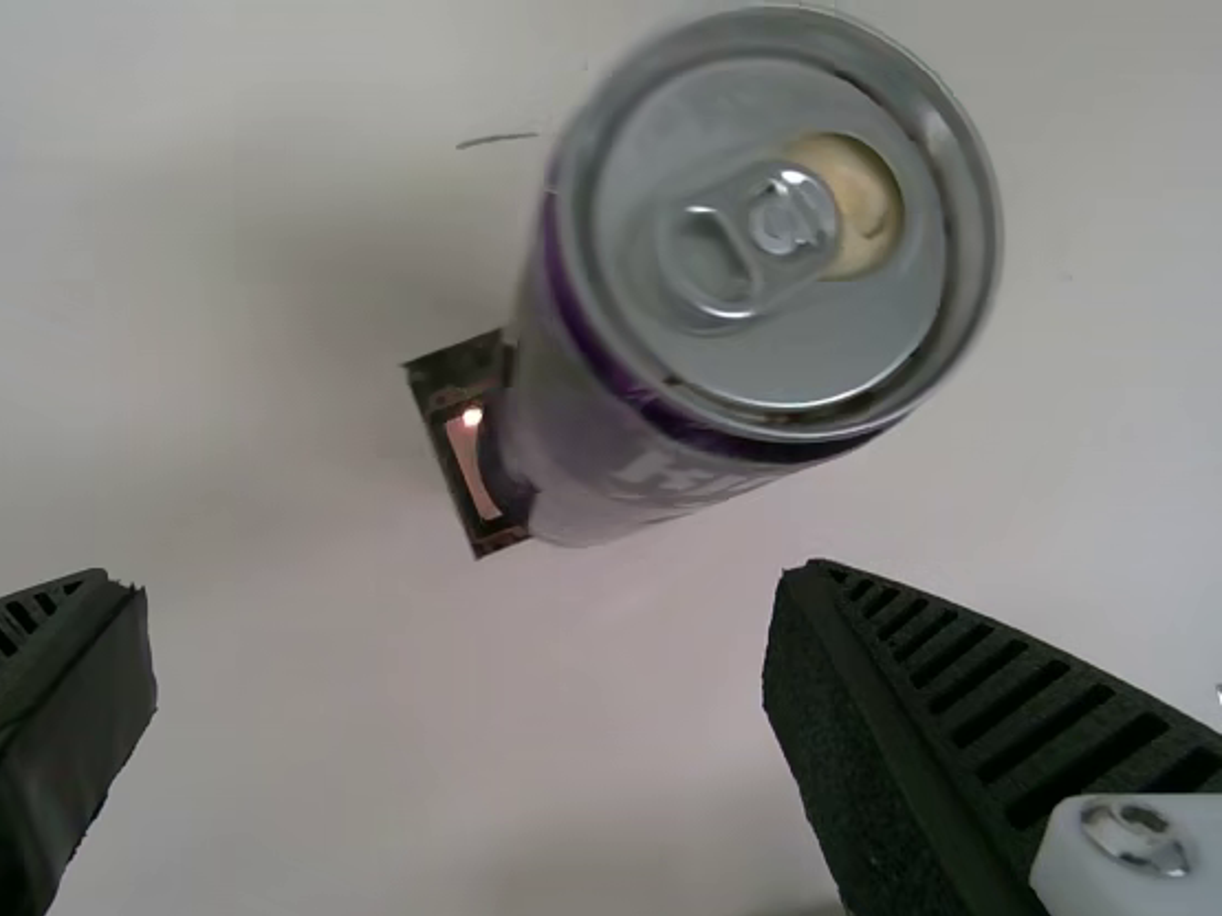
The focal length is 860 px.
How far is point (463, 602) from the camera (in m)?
0.247
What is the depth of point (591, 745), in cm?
24.7
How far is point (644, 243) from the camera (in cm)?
10.5
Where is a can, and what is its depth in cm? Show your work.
Location: (760, 274)
Endpoints: (635, 54), (794, 469)
Apparent size = √((794 − 635)² + (469 − 54)²) = 444 px
Real size ≈ 5.6 cm
Depth = focal length × real size / apparent size = 860 × 5.6 / 444 = 10.8 cm
